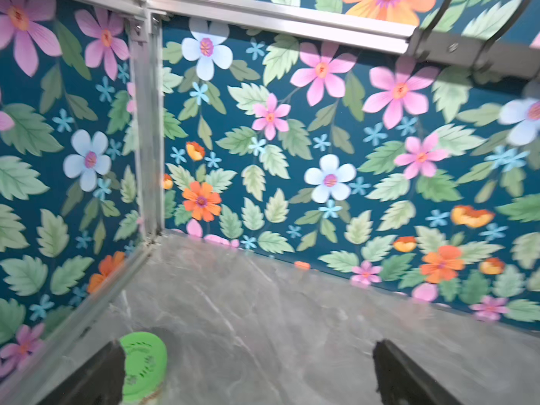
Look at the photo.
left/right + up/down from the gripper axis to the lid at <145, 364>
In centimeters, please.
left: 12.4, down: 18.3

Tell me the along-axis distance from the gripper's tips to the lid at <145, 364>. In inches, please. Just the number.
4.5

